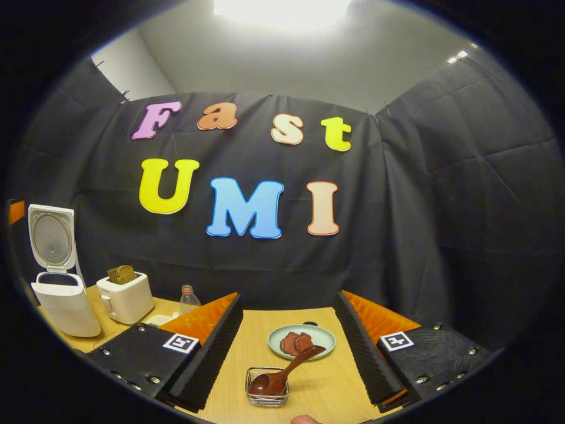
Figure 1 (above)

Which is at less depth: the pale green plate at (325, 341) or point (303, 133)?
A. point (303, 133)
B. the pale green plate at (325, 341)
B
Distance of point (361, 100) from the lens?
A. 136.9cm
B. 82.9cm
A
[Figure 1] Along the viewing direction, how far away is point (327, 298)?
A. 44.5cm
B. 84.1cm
B
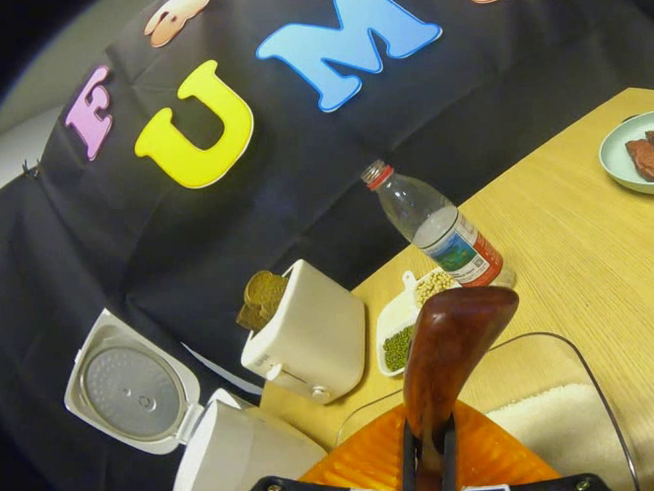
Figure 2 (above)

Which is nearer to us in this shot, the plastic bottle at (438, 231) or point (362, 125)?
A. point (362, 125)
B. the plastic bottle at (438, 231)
B
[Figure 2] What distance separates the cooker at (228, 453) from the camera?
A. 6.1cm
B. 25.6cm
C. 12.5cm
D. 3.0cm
B
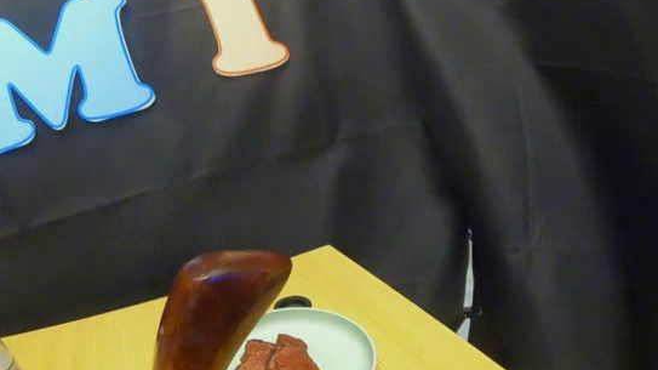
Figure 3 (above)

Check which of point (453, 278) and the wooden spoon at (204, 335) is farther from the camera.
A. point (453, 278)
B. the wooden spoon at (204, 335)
A
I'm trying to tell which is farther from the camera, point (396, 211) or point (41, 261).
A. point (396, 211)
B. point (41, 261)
A
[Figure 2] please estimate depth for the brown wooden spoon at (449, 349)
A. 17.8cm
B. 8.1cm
B
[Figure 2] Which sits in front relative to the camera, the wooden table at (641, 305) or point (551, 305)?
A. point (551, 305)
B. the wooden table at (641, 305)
B
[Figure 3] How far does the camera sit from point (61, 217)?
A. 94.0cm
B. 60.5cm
B
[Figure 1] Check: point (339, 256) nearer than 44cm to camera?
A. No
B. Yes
A
